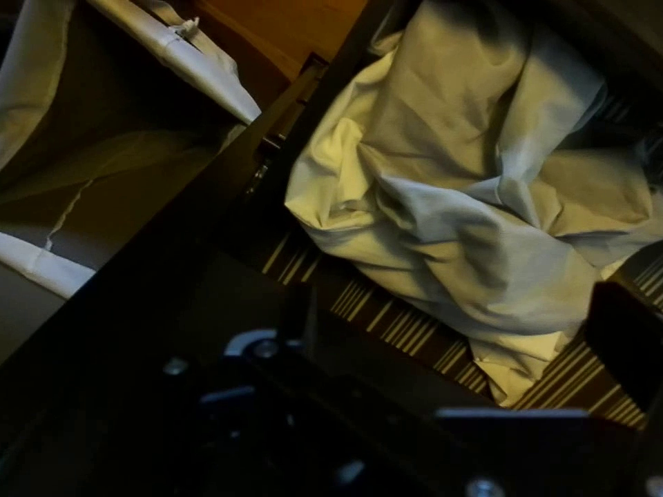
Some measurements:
**Which is farther out, the pale-edged fabric bin @ (x=18, y=252) or the surface at (x=164, y=36)? Reply in plain English.**
The more distant is the pale-edged fabric bin @ (x=18, y=252).

**Please compute the straight-line distance between the pale-edged fabric bin @ (x=18, y=252) and the surface at (x=336, y=108). [millimetres] Reply in plain English.**
My estimate is 741 millimetres.

**Is the surface at (x=167, y=174) or is the surface at (x=336, y=108) the farther one from the camera? Reply in plain English.**
The surface at (x=167, y=174) is further away.

**What is the direct line distance between the surface at (x=501, y=217) and the surface at (x=3, y=258)? [millimetres] Reply in plain English.**
Best guess: 836 millimetres.

**Estimate the true distance between the surface at (x=164, y=36) and the surface at (x=563, y=324). [millimetres] Reply in plain English.**
Straight line: 608 millimetres.

**Distance of the surface at (x=563, y=324) from the lens? [millimetres] Reply in plain English.**
Close to 396 millimetres.

**Looking at this photo, would you say the surface at (x=3, y=258) is nearer to the camera than the surface at (x=117, y=110)? Write 1 for yes and 0 for no.**
1

**I'd like the distance from the camera to the surface at (x=501, y=217). [millimetres] Reply in plain English.**
Approximately 327 millimetres.

